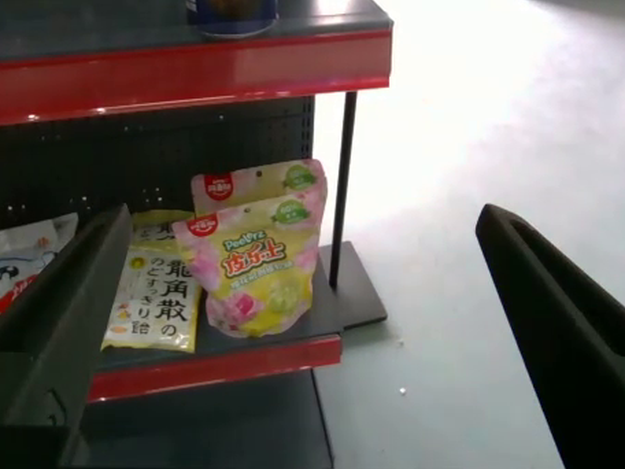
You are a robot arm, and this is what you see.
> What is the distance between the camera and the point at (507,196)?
around 176.9 centimeters
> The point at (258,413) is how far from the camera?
around 101.3 centimeters
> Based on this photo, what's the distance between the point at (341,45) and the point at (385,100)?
around 190.1 centimeters
